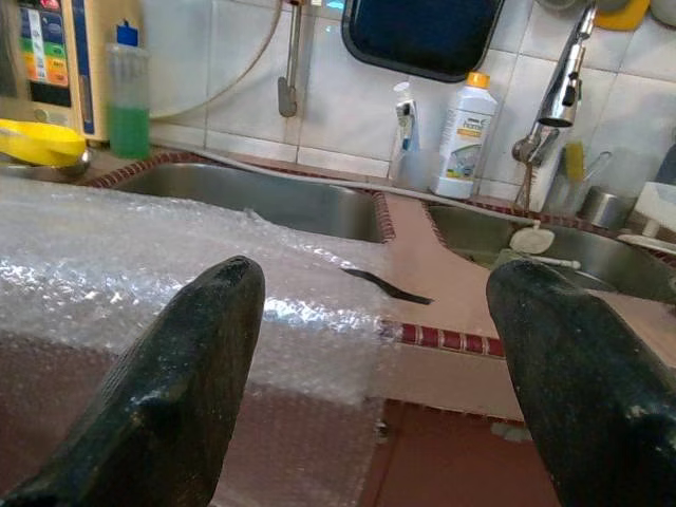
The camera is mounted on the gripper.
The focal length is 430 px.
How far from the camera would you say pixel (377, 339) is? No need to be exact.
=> ~36 cm.
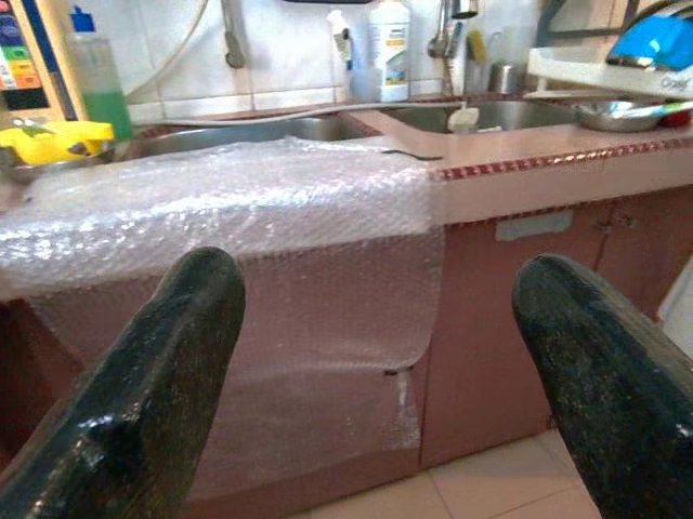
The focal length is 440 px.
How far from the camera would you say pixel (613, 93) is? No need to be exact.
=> ~89 cm.
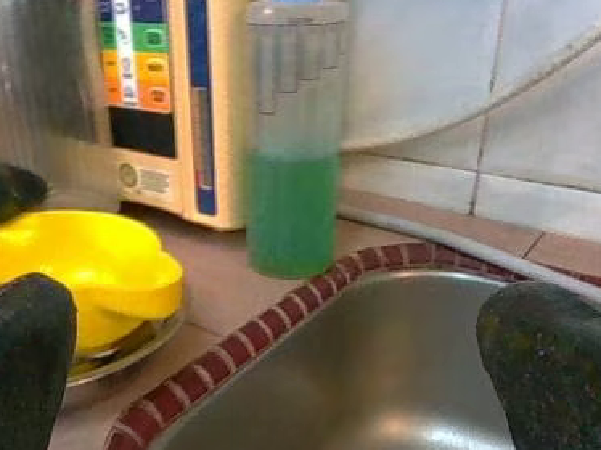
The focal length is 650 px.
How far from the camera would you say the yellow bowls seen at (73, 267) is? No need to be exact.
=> ~37 cm.
